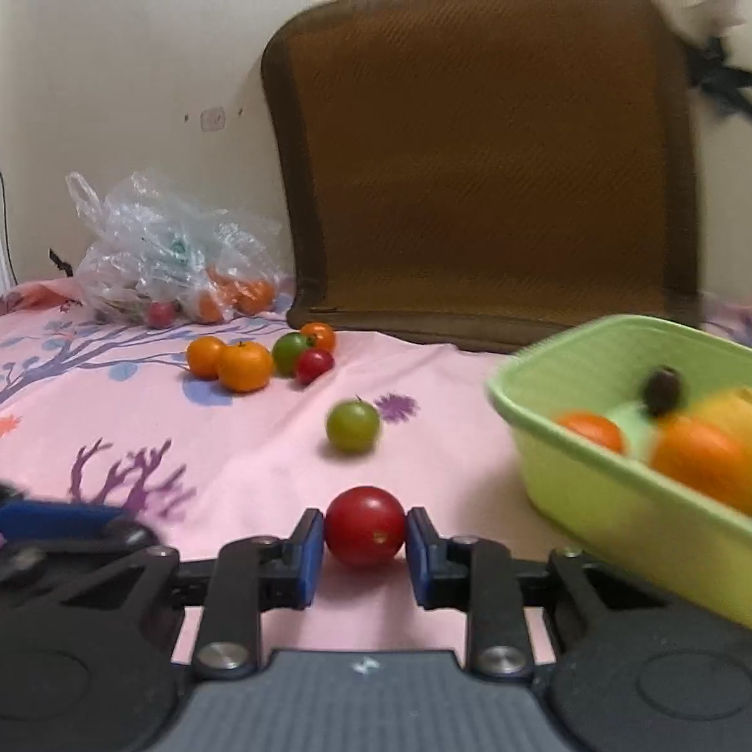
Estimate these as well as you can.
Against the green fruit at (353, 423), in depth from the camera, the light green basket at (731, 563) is closer.
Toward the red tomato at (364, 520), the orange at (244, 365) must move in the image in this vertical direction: down.
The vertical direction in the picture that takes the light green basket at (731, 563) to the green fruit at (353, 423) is up.
